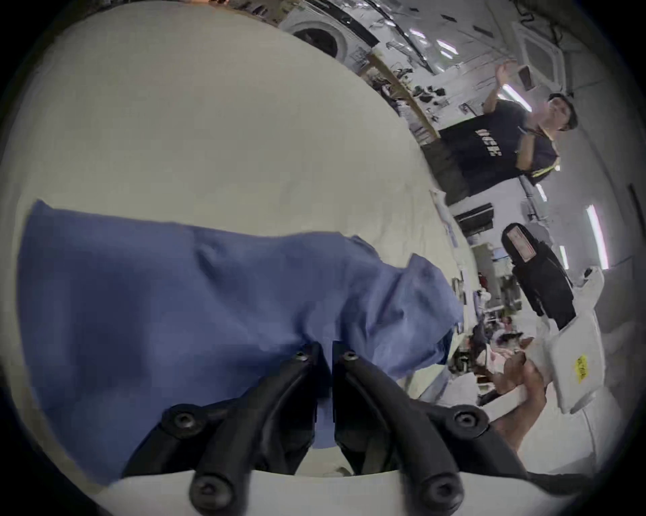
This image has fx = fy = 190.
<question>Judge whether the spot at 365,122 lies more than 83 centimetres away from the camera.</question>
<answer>No.</answer>
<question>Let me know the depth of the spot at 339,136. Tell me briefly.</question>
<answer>About 24.5 centimetres from the camera.</answer>
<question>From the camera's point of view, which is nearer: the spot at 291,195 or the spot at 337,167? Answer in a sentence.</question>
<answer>The spot at 291,195 is closer.</answer>
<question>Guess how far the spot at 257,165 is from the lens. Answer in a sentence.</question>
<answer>The depth is 13.8 centimetres.</answer>
